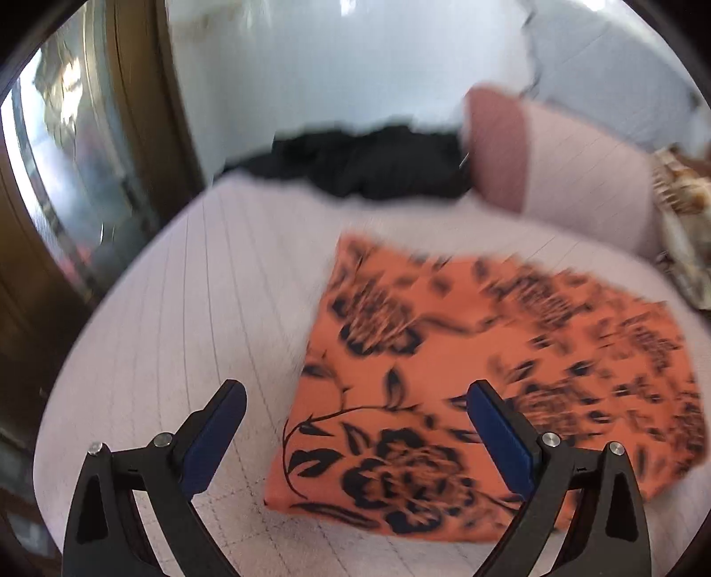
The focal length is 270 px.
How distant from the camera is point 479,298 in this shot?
231 millimetres

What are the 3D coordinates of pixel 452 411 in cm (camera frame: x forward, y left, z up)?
(16.7, -6.6, -7.1)

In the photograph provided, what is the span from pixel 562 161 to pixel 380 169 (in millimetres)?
336

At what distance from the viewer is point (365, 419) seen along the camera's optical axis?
0.540 ft

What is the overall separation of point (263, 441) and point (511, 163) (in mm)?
520

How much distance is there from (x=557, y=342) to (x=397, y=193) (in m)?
0.307

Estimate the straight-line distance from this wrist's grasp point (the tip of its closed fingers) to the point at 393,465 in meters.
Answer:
0.066

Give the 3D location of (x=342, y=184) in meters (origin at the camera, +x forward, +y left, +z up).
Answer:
(0.383, 0.018, 0.182)

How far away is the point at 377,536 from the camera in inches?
5.02

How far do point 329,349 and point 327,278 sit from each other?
10.9 centimetres

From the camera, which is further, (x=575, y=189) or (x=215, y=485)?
(x=575, y=189)

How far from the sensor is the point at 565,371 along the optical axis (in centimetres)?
17.4

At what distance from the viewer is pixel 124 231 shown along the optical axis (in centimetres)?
58.0

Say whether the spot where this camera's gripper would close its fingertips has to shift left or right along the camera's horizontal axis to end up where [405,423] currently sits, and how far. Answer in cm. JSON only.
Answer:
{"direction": "right", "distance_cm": 3.3}

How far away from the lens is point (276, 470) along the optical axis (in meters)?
0.146

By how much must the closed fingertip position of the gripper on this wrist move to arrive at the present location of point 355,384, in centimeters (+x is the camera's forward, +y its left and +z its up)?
(5.2, -0.1, -1.9)

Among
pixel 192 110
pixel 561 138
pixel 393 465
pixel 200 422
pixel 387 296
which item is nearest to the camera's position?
pixel 200 422

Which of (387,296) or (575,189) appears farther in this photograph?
(575,189)

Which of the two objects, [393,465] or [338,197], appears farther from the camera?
[338,197]

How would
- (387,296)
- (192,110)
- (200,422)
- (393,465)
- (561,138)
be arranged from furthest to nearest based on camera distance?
(192,110), (561,138), (387,296), (393,465), (200,422)

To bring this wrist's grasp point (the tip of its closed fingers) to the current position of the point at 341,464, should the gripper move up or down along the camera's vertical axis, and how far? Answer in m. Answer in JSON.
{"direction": "down", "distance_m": 0.060}

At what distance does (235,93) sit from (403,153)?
2.355 ft

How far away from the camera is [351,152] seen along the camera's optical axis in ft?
1.226

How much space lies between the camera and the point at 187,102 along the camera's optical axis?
0.602 metres

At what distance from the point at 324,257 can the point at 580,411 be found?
0.992 feet

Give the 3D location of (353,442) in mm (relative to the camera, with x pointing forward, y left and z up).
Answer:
(154, 1, -84)

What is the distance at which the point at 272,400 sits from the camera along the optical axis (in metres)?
0.198
